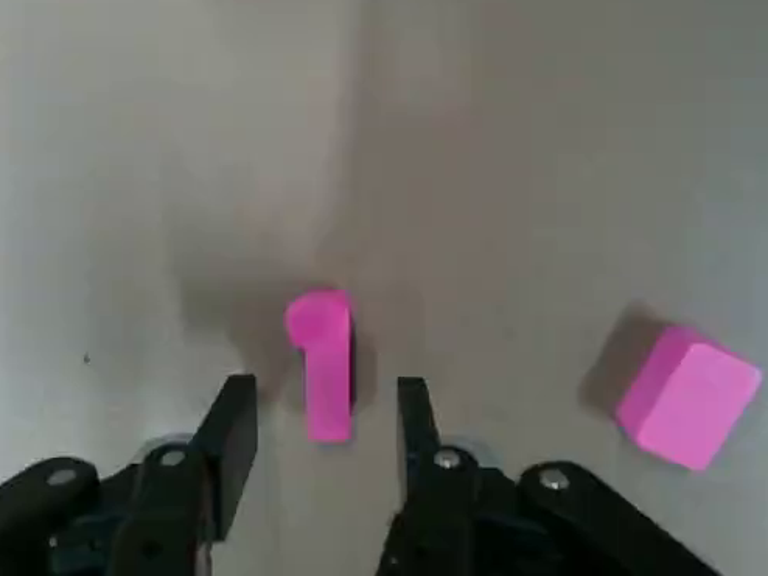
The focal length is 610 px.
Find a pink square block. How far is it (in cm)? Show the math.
Location: (694, 388)
Endpoints: (654, 453), (719, 345)
Apparent span = sqrt((719 - 654)**2 + (453 - 345)**2) = 126 px
Actual span ~ 3.4 cm
Distance = focal length * actual span / apparent span = 610 * 3.4 / 126 = 16.5 cm
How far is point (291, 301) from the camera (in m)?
0.163
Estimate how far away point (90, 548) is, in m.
0.078
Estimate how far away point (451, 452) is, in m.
0.107
